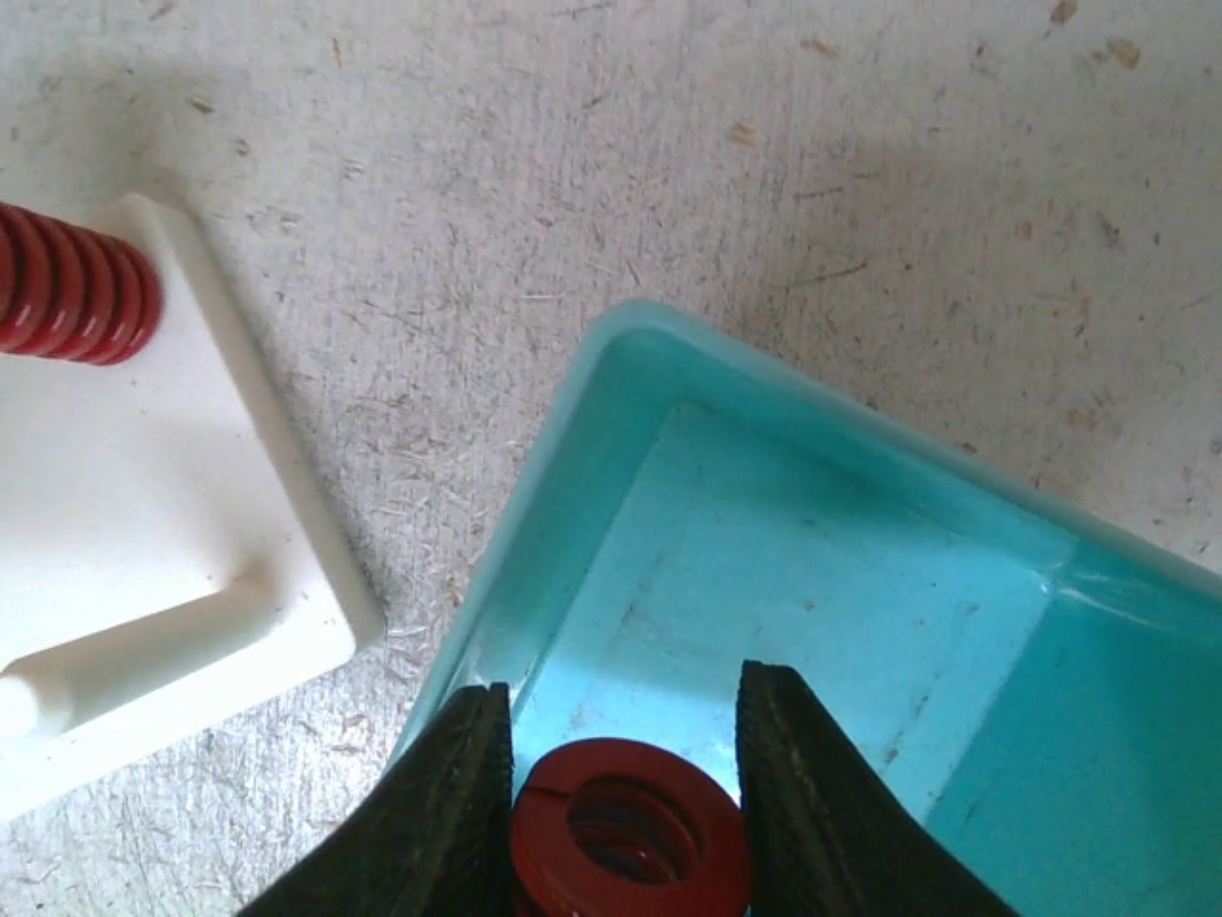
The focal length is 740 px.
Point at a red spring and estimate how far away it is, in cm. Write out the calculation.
Pixel: (629, 837)
Edges: (512, 827), (743, 827)
Span in pixels = 743 - 512 = 231 px
True span ≈ 2.6 cm
Depth = focal length × true span / span in pixels = 740 × 2.6 / 231 = 8.3 cm
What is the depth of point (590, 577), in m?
0.169
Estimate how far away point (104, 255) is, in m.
0.155
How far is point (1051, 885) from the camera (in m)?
0.125
